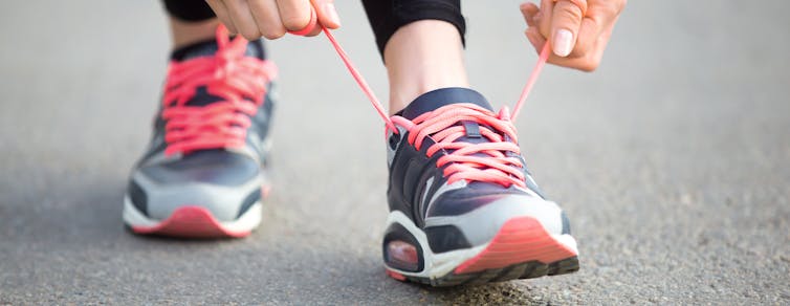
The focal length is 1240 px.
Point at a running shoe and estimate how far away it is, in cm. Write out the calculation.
Location: (206, 144)
Endpoints: (179, 236), (240, 37)
Apparent size = sqrt((240 - 179)^2 + (236 - 37)^2) = 208 px
Actual size: about 15.5 cm
Depth = focal length * actual size / apparent size = 1240 * 15.5 / 208 = 92.4 cm
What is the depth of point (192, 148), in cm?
92.4
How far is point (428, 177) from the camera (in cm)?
75.3
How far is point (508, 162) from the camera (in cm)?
75.4
